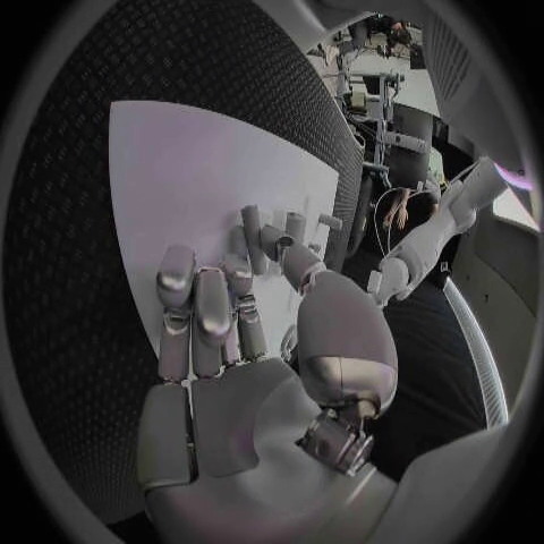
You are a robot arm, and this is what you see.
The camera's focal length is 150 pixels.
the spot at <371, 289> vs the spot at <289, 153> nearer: the spot at <289, 153>
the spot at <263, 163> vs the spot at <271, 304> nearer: the spot at <263, 163>
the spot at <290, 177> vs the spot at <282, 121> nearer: the spot at <282, 121>
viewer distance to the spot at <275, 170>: 15.5 cm
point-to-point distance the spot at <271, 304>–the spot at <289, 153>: 17.3 cm
